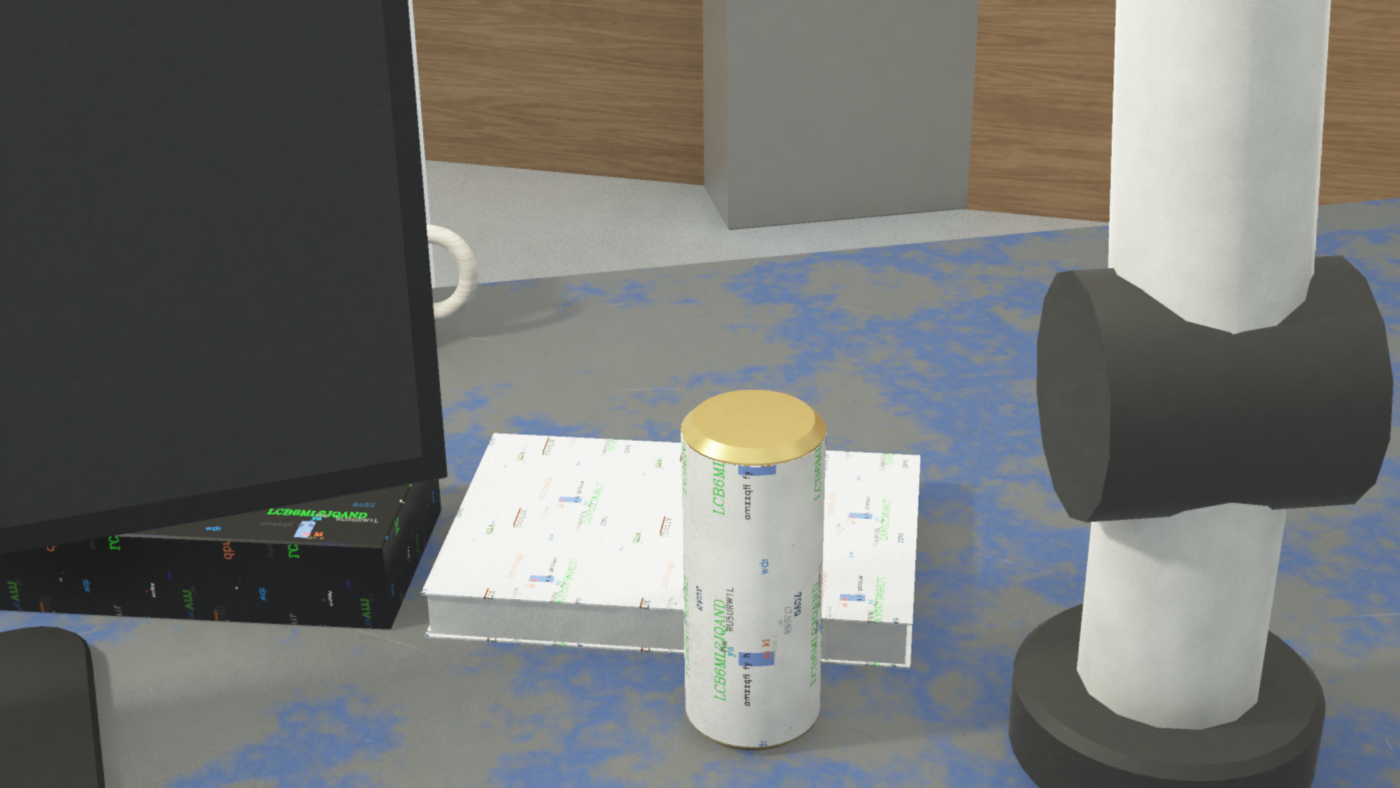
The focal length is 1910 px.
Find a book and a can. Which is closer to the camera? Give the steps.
Book: at (618, 550), depth ~ 82.5 cm
Can: at (753, 567), depth ~ 69.4 cm
Comparison: 69.4 < 82.5
Closer to the camera: can
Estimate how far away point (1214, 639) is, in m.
0.672
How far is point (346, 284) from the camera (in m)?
0.684
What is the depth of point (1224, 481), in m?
0.633
